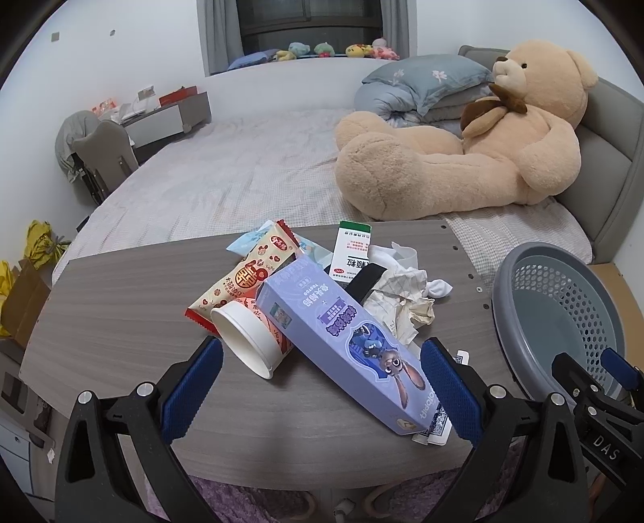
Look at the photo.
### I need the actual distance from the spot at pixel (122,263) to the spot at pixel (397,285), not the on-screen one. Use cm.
about 42 cm

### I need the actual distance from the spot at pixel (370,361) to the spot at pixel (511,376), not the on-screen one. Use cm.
about 17 cm

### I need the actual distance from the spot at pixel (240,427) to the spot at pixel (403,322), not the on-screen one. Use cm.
about 16 cm

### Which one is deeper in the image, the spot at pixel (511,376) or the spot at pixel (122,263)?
the spot at pixel (122,263)

